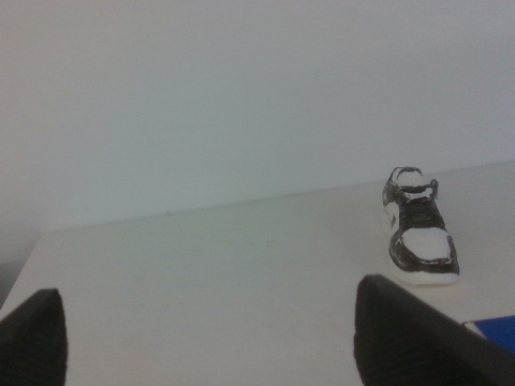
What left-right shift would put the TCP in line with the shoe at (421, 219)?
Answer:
Right: 202 millimetres
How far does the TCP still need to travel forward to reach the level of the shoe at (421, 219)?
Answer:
309 millimetres
